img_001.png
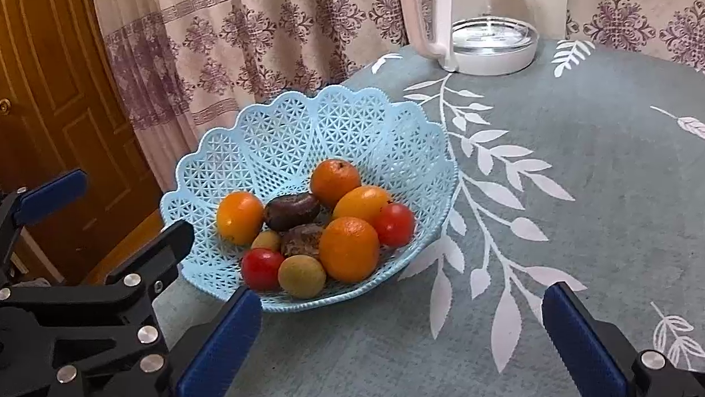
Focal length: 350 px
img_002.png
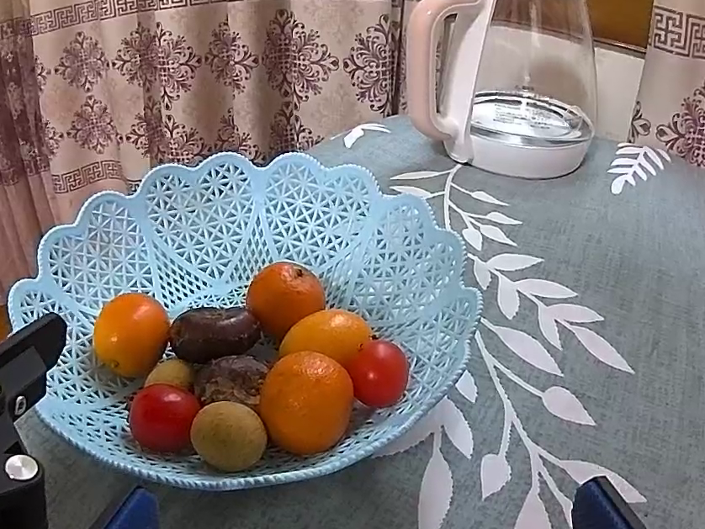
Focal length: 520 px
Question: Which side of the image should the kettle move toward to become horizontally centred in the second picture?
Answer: left

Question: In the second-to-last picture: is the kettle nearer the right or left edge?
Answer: right

